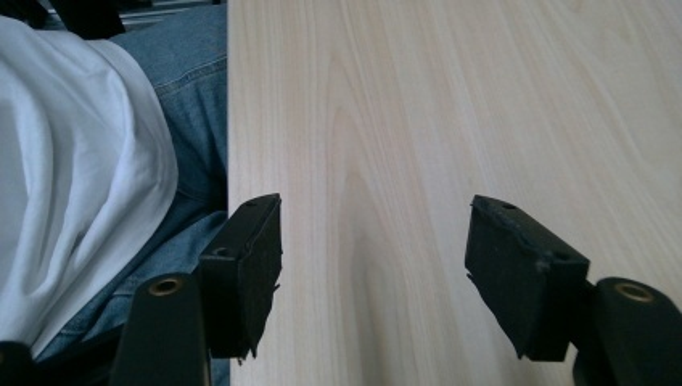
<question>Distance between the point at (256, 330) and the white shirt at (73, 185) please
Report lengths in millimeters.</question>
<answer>244 mm</answer>
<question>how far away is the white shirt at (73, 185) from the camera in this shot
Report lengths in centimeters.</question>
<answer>24.7 cm</answer>
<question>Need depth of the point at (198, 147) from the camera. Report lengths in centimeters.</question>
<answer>34.2 cm</answer>
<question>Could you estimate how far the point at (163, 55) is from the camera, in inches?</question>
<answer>13.4 in</answer>
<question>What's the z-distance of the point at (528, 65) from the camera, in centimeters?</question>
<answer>21.8 cm</answer>
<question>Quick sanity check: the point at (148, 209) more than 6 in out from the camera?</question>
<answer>yes</answer>
